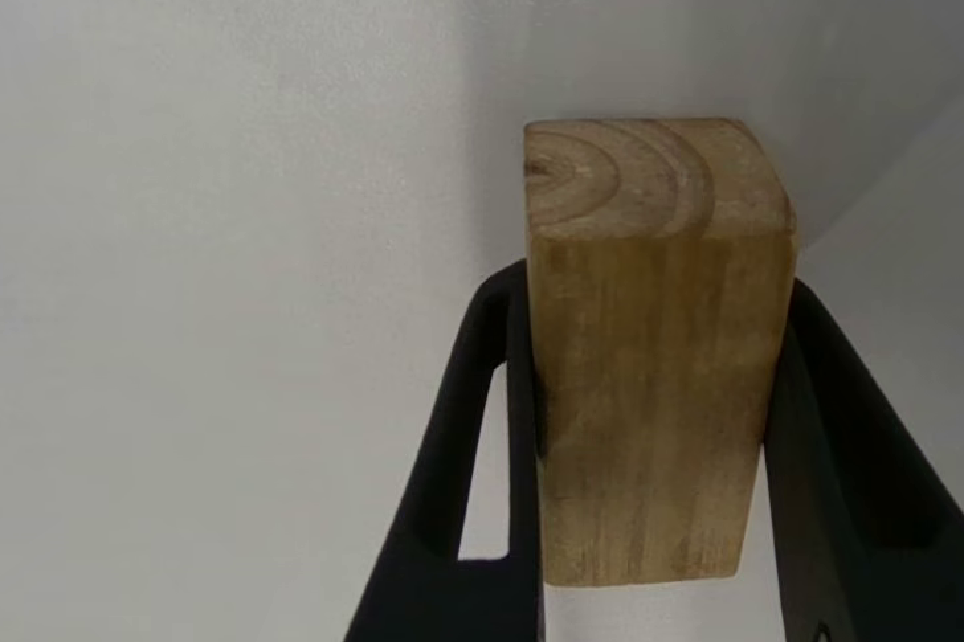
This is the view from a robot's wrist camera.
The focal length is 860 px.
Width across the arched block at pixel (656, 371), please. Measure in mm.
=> 26 mm or so.
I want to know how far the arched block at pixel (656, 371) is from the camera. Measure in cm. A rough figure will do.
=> Its depth is about 9 cm.
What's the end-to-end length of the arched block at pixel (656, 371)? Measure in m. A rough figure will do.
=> I make the arched block at pixel (656, 371) about 0.06 m.
